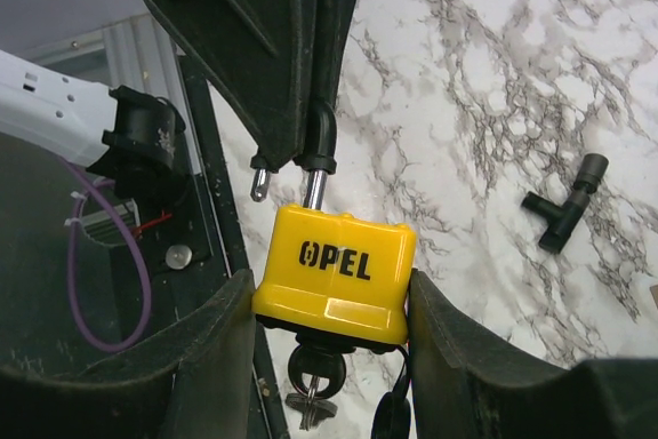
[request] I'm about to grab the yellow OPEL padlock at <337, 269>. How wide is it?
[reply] Maybe 4.1 cm.
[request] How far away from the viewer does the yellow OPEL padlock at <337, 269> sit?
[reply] Its depth is about 12.9 cm.
